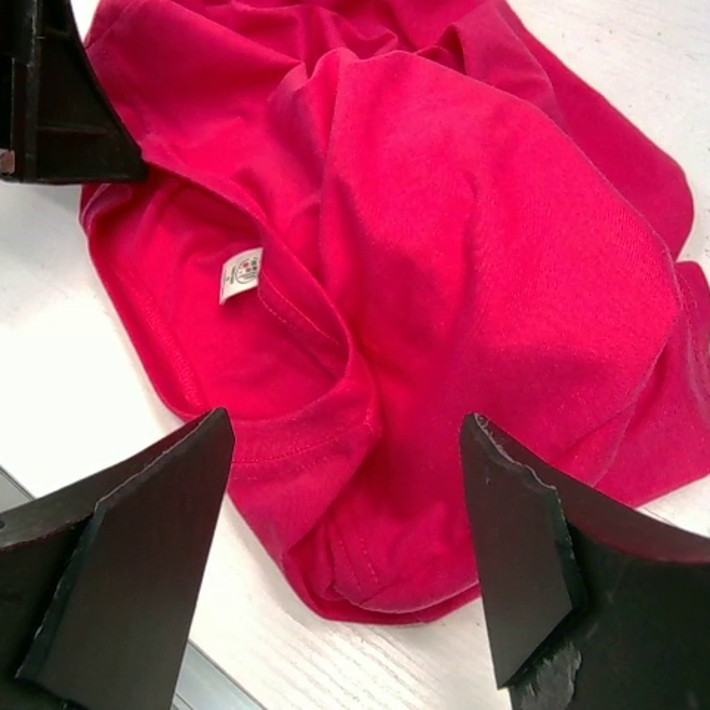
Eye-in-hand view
In the left-right direction, the small white label at (241, 269) is displaced from the claw by 0.058 metres left.
